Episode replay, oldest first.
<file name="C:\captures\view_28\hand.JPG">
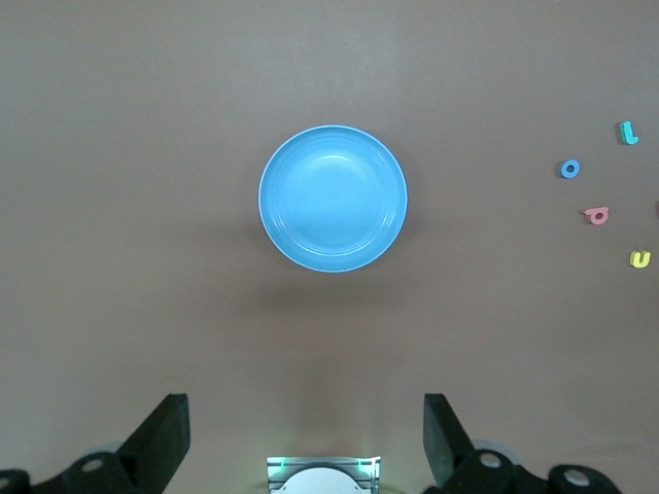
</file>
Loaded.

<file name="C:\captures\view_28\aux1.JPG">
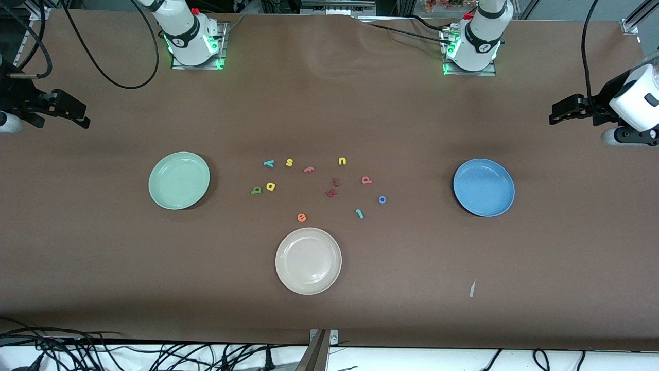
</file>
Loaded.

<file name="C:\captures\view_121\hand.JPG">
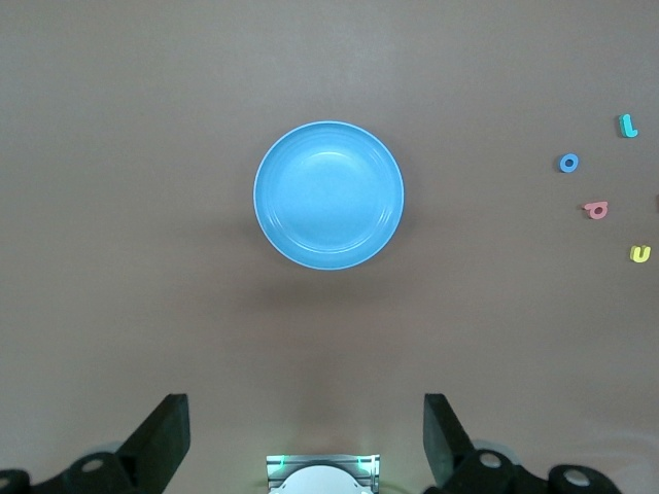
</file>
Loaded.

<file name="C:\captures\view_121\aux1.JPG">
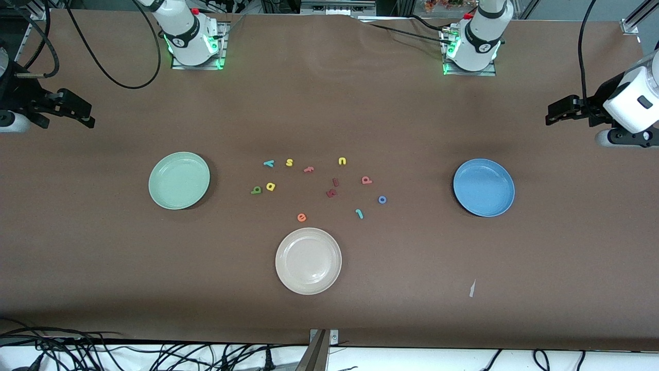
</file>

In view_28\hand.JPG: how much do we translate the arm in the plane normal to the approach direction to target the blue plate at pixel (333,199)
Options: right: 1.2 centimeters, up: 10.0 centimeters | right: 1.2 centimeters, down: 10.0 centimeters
right: 1.2 centimeters, up: 10.0 centimeters
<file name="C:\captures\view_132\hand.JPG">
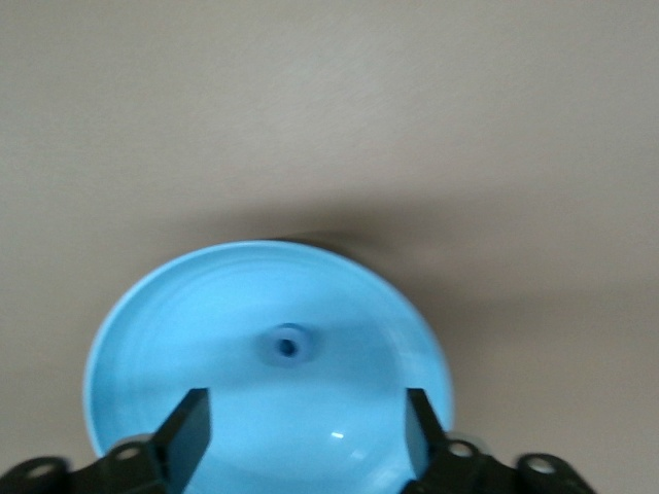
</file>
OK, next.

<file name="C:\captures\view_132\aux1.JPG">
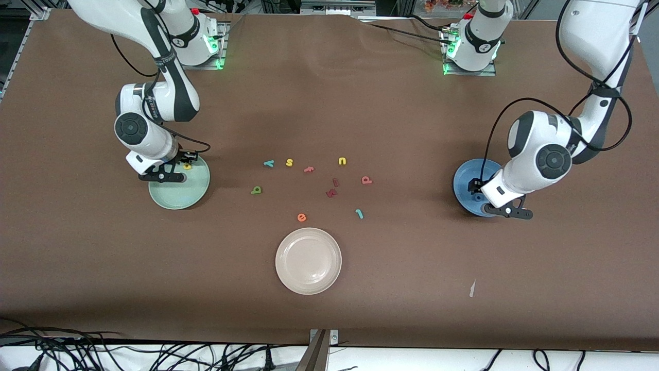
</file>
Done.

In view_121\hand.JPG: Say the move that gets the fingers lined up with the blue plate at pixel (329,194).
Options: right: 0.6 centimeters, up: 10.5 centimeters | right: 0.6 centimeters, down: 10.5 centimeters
right: 0.6 centimeters, up: 10.5 centimeters
